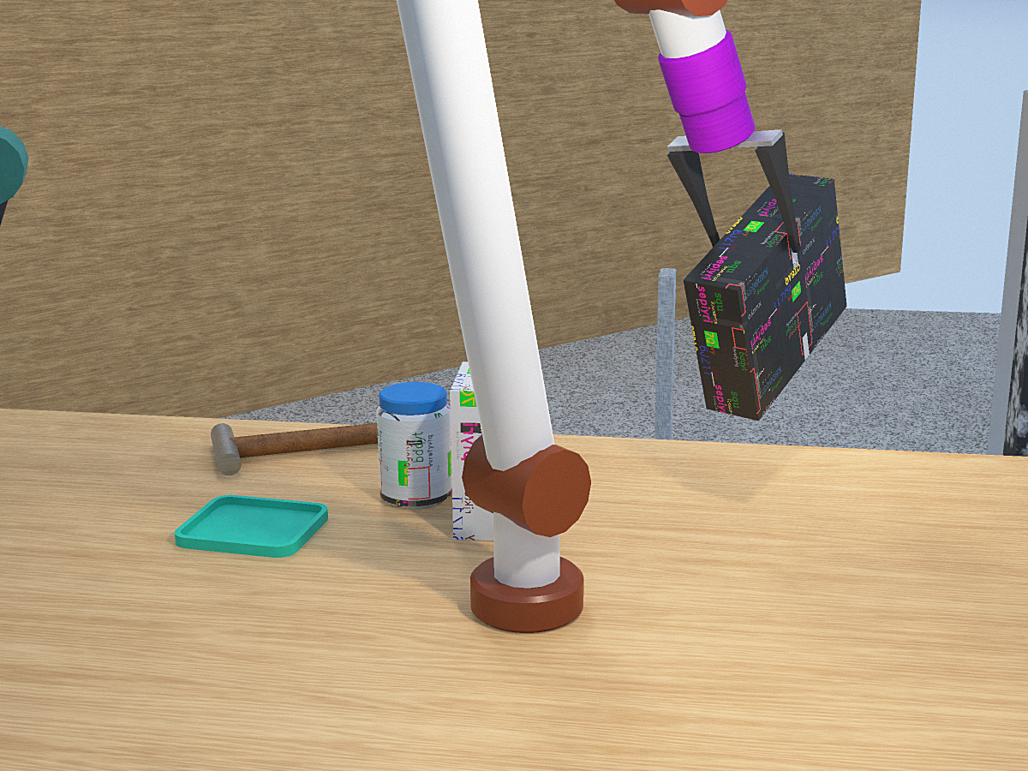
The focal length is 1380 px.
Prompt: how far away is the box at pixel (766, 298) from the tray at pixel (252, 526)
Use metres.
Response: around 0.57 m

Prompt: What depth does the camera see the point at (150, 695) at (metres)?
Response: around 1.12 m

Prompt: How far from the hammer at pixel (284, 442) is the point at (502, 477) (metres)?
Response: around 0.52 m

